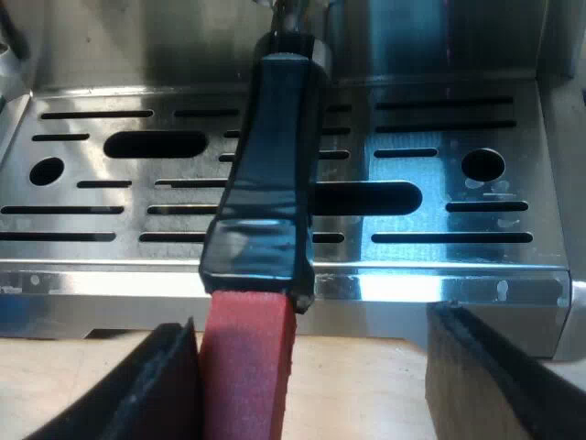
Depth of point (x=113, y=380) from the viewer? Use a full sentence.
Seen from the camera, point (x=113, y=380) lies at a depth of 9.4 centimeters.

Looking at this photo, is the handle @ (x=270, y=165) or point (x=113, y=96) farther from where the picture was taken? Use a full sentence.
In this photo, of the handle @ (x=270, y=165) and point (x=113, y=96), the more distant one is point (x=113, y=96).

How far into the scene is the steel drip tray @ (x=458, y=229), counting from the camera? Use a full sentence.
The photo places the steel drip tray @ (x=458, y=229) at a depth of 24.4 centimeters.

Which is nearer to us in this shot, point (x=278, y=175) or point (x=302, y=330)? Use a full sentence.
When point (x=278, y=175) and point (x=302, y=330) are compared by distance to the camera, the closer is point (x=278, y=175).

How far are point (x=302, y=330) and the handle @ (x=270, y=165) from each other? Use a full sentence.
Taking depth into account, point (x=302, y=330) and the handle @ (x=270, y=165) are 14.0 centimeters apart.

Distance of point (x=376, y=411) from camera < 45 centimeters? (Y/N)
Y.

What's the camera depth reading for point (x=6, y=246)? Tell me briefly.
The depth of point (x=6, y=246) is 27.5 centimeters.

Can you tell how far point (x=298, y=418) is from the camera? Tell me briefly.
The distance between the lens and point (x=298, y=418) is 26.8 centimeters.

